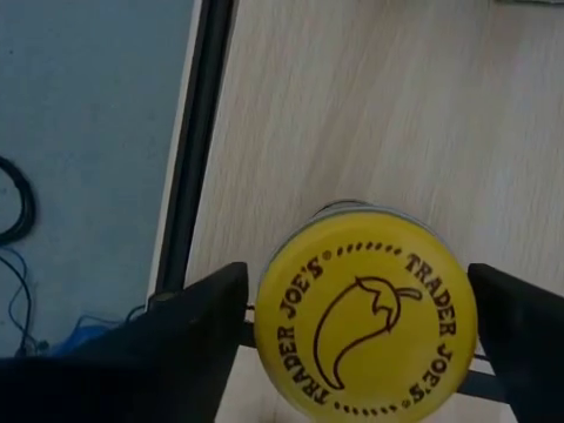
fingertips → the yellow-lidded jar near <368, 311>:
28 millimeters
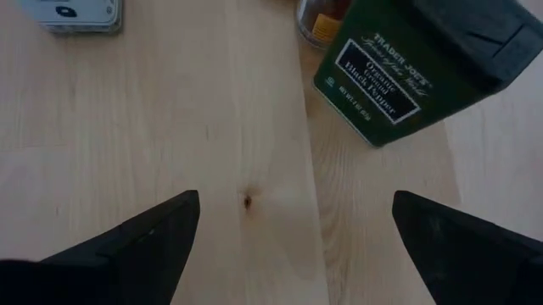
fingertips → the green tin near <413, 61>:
68 millimeters
